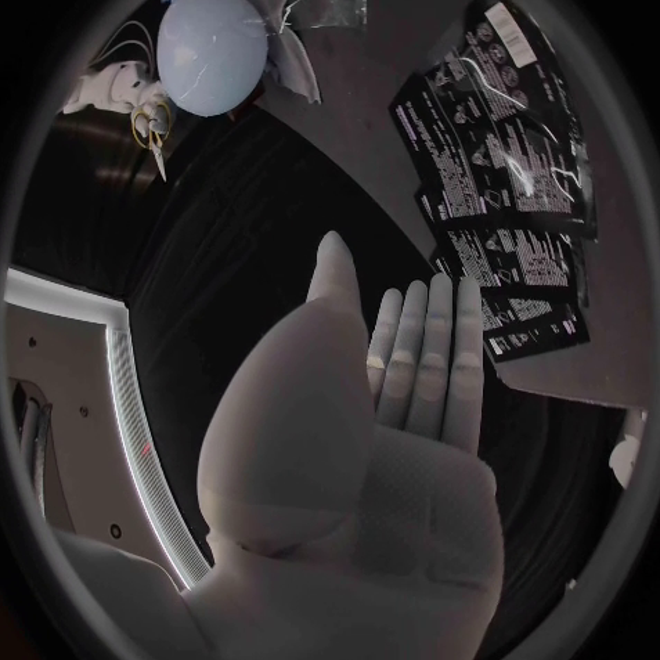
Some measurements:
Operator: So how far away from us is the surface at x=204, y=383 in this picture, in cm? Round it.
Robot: around 78 cm
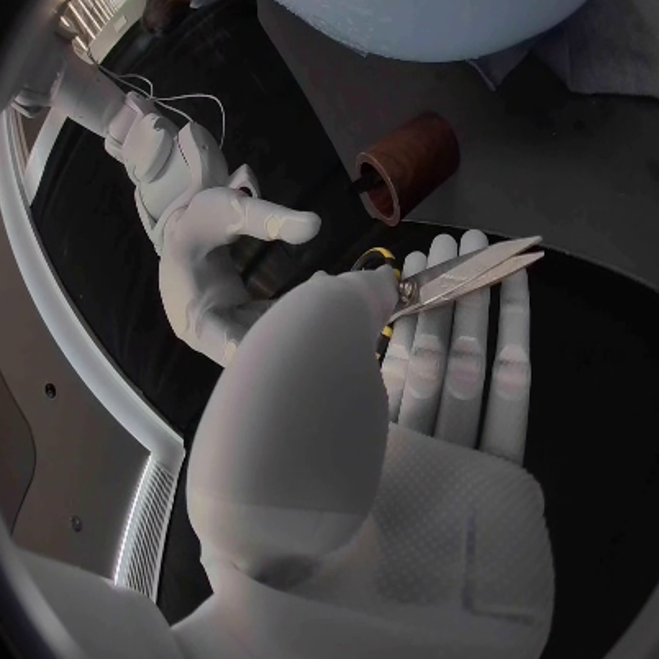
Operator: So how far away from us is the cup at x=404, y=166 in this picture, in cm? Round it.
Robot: around 19 cm
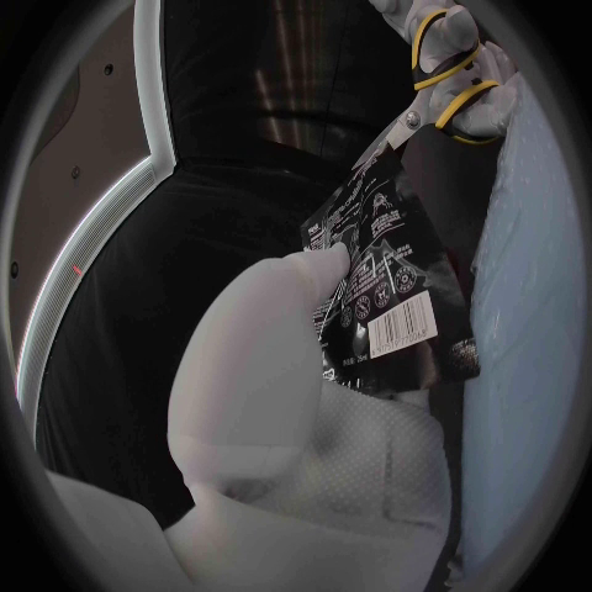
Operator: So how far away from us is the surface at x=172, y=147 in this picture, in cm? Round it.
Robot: around 83 cm
